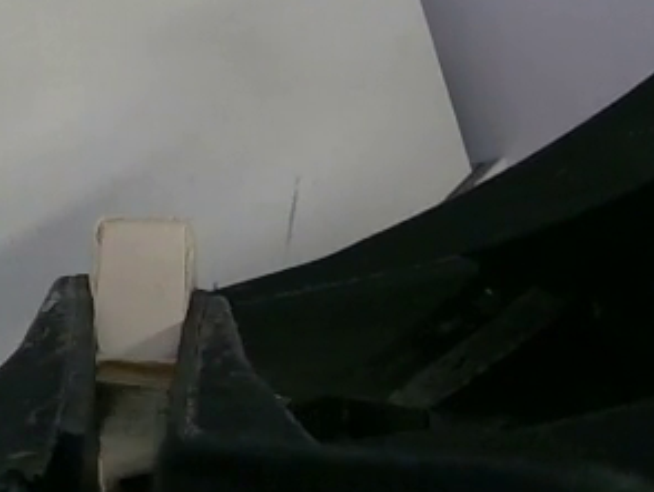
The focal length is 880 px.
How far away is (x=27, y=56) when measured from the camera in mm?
372

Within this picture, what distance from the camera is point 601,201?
15.4cm

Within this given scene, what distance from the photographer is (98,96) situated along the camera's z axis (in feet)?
1.33

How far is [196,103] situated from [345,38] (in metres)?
0.16

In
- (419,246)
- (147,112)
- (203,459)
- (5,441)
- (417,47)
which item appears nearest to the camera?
(203,459)

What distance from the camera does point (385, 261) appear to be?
6.41 inches

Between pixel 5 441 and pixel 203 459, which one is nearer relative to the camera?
pixel 203 459

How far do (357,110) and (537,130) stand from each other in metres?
0.20

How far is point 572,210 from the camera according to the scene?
0.513ft

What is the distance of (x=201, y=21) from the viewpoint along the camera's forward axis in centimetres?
47.0

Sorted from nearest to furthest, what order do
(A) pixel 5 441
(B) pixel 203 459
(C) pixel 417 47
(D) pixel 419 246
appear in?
(B) pixel 203 459, (A) pixel 5 441, (D) pixel 419 246, (C) pixel 417 47

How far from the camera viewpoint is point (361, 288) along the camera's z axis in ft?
0.54

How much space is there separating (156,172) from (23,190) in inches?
3.28

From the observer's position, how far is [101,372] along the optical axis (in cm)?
10.1

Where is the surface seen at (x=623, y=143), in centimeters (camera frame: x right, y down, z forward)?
(5.0, -1.8, 15.7)

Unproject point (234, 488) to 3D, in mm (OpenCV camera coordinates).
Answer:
(-4, 9, 34)

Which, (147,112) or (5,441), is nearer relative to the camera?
(5,441)

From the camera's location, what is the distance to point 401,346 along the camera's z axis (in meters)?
0.18

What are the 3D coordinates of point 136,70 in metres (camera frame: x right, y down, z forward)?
(-0.095, -0.088, 0.428)

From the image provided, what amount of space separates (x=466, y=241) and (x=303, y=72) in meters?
0.40

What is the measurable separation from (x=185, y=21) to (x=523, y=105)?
35.1cm

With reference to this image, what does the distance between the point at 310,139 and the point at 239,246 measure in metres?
0.10
